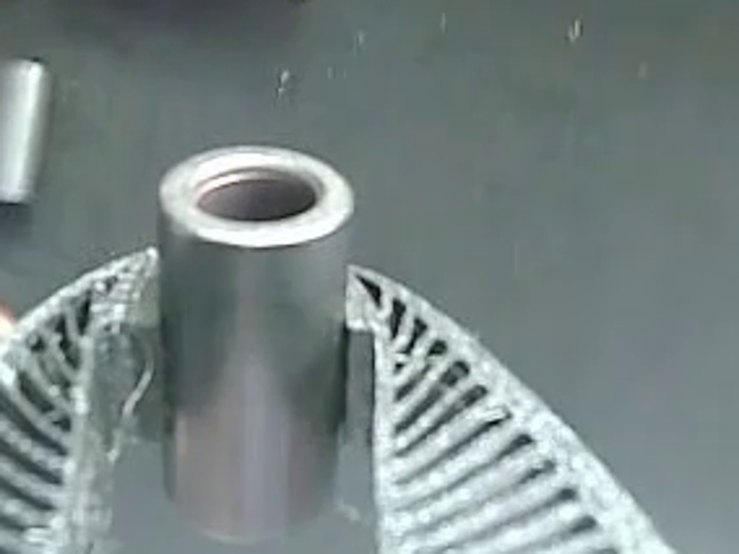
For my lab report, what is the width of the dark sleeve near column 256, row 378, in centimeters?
1.9
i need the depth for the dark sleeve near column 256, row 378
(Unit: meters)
0.117
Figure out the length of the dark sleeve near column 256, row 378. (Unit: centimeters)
4.2
